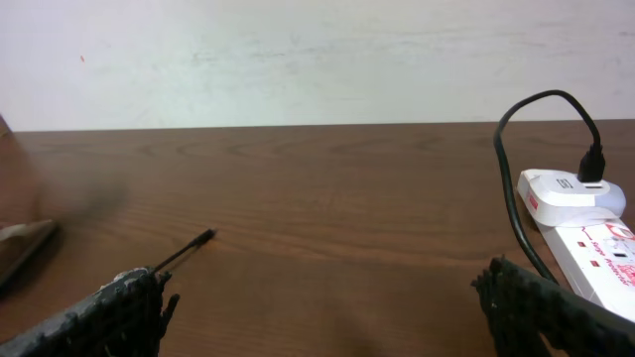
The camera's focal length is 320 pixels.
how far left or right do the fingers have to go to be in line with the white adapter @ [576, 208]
Right by 0.237 meters
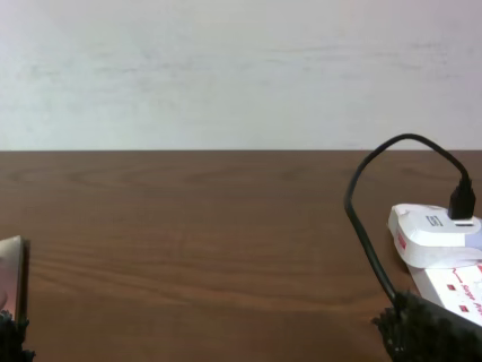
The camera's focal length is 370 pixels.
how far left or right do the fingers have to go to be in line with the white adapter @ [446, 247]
Right by 0.205 meters
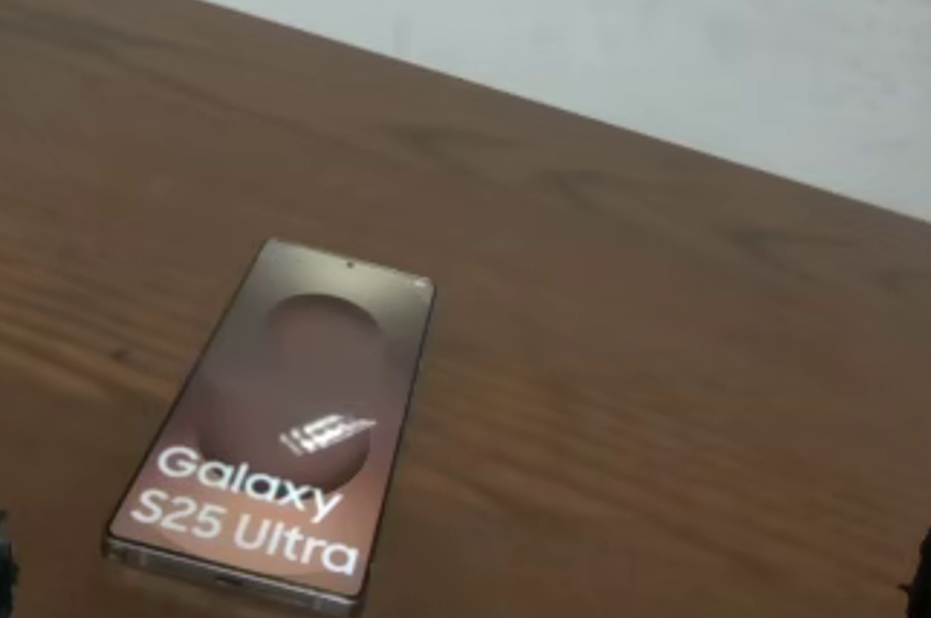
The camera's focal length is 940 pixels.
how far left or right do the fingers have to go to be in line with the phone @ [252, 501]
Left by 0.065 meters
